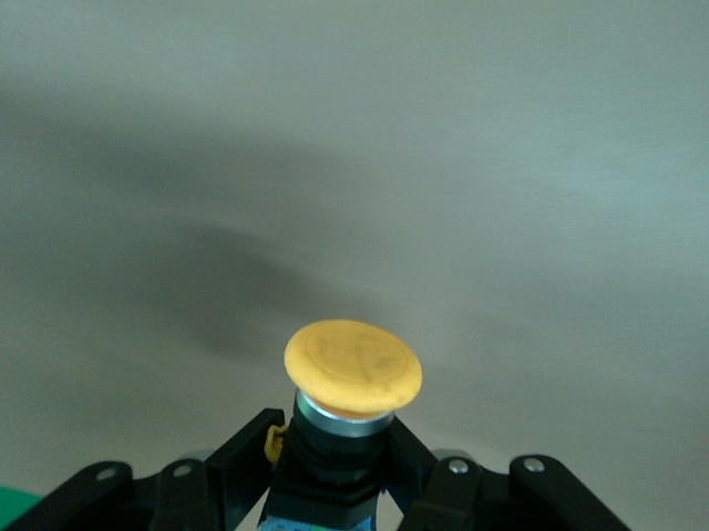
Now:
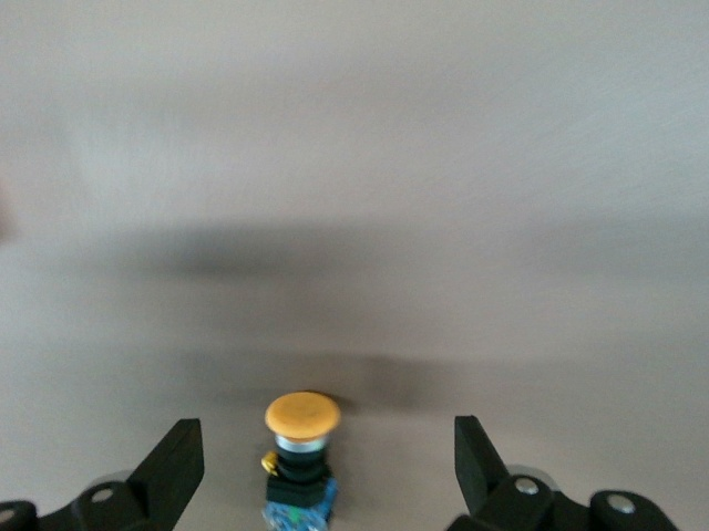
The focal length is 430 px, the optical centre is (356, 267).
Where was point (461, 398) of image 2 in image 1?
[164, 268]
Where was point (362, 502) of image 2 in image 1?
[67, 337]
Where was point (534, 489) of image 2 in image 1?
on the gripper
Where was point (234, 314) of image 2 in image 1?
out of view
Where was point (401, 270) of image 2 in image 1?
[138, 144]
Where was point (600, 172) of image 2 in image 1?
[308, 114]
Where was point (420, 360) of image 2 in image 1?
[138, 226]
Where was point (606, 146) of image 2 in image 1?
[317, 95]
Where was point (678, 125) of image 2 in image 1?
[370, 97]
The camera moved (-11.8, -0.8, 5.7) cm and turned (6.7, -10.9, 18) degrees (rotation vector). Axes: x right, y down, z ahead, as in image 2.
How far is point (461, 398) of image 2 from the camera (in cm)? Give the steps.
Match in image 1: (164, 268)
Lens distortion: small
Corrected for the turn = (164, 268) rotated by (-6.7, 10.9, -18) degrees = (269, 361)
Parallax in x = 269 - 461 = -192 px
Pixels from centre = 269 - 356 = -87 px
Depth = (focal length * move right - pixels from centre * move ahead) / parallax = (430 * (-11.8) - (-87) * 5.7) / (-192) = (-5074 - (-495.9)) / (-192) = -4578.1 / (-192) = 23.8 cm
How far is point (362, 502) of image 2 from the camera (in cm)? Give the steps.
Match in image 1: (67, 337)
Lens distortion: small
Corrected for the turn = (67, 337) rotated by (-6.7, 10.9, -18) degrees = (204, 449)
Parallax in x = 204 - 362 = -158 px
Pixels from centre = 204 - 356 = -152 px
Depth = (focal length * move right - pixels from centre * move ahead) / parallax = (430 * (-11.8) - (-152) * 5.7) / (-158) = (-5074 - (-866.4)) / (-158) = -4207.6 / (-158) = 26.6 cm
